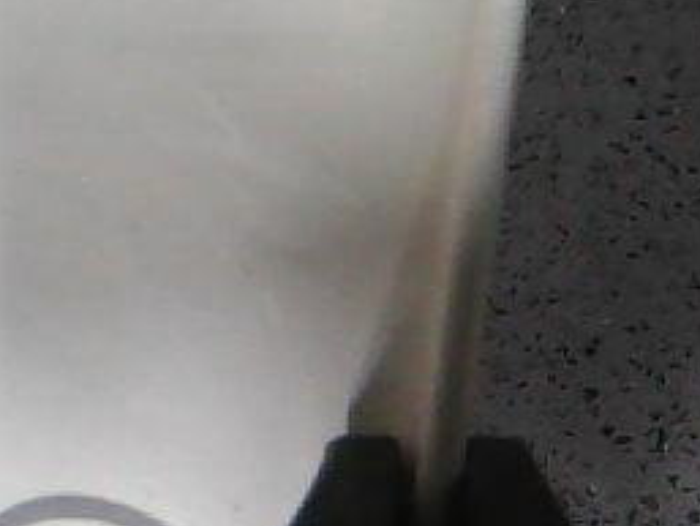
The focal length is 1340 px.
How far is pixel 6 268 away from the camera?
0.433ft

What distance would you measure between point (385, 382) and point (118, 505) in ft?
0.099

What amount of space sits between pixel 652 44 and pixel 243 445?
0.144 m

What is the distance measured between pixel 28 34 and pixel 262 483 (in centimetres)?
4.7

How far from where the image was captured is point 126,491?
0.132m

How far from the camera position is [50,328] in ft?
0.432

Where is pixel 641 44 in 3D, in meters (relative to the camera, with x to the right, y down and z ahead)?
(0.053, -0.040, 0.243)

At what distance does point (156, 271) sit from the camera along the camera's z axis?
5.01 inches

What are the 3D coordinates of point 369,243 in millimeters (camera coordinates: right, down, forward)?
(2, -2, 122)

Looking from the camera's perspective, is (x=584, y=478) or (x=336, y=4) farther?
(x=584, y=478)

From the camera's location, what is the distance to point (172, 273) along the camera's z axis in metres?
0.127

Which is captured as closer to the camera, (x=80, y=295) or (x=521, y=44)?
(x=80, y=295)

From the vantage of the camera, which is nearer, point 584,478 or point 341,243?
point 341,243

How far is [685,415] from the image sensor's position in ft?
0.800

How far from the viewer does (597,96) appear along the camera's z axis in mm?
245

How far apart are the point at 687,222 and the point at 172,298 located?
14.0 cm

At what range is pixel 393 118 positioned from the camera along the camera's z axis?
0.122 metres

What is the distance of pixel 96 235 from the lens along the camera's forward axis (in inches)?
5.06

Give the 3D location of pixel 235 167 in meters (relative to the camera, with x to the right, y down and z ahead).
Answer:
(-0.010, -0.009, 0.123)
